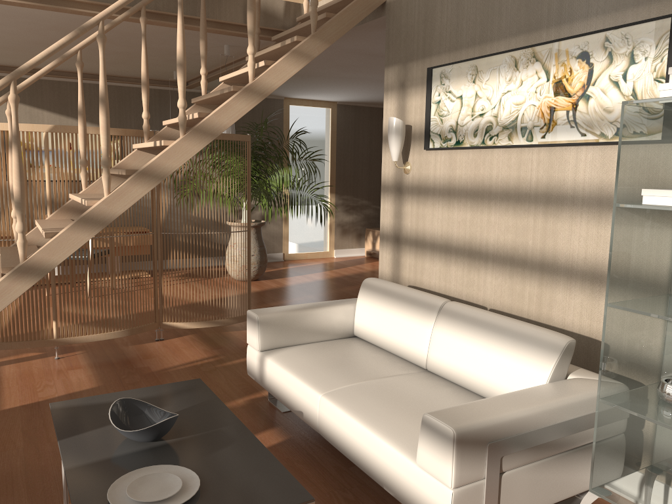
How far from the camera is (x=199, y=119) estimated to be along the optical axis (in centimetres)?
354

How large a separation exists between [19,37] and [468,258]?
4.41 meters

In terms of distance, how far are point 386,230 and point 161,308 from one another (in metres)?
1.93

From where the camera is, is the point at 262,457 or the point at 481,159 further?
the point at 481,159

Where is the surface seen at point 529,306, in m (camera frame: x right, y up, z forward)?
(0.98, -0.28, 2.95)

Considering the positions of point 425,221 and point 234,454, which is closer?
point 234,454

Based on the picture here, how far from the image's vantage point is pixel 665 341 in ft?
6.78

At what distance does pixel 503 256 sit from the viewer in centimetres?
309

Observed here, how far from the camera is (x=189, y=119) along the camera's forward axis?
3.58 metres

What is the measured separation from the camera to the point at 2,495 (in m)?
2.44

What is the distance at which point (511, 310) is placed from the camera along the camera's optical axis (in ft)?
10.0

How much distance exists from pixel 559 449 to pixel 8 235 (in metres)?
3.64

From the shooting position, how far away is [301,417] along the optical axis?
9.09ft

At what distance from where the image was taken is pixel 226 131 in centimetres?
533

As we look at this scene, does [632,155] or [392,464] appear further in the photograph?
[392,464]

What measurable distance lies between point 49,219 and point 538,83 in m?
3.11

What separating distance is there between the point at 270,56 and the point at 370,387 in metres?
2.63

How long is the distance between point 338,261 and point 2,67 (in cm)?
495

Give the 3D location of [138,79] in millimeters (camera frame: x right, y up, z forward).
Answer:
(-2494, 2178, 7359)

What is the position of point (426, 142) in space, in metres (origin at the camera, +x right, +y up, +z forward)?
(0.55, 0.67, 3.56)

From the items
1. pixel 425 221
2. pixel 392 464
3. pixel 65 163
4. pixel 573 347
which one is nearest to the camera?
pixel 392 464

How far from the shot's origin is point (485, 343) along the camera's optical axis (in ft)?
8.45

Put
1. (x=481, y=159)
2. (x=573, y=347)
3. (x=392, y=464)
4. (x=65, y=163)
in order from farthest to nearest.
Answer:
(x=65, y=163), (x=481, y=159), (x=573, y=347), (x=392, y=464)
